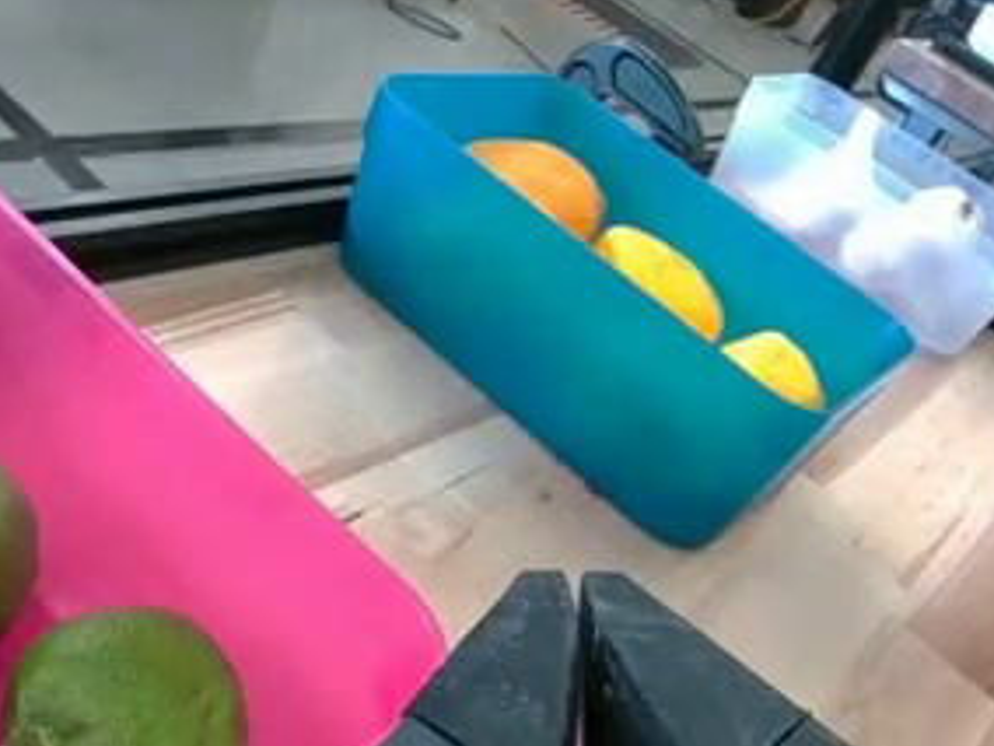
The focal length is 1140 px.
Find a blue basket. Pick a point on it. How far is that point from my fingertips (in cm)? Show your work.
Where the fingertips would meet: at (584, 631), depth ≈ 11.0 cm
Blue basket: at (638, 404), depth ≈ 34.4 cm
Ahead = object depth - fingertip depth = 34.4 - 11.0 = 23.4 cm
Right of the fingertips ≈ 3.8 cm
Down from the fingertips ≈ -2.8 cm
Distance = √(ahead² + right² + down²) = √(23.4² + 3.8² + (-2.8)²) = 23.9 cm
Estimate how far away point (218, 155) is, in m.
2.38
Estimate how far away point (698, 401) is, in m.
0.33
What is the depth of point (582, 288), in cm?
34.2
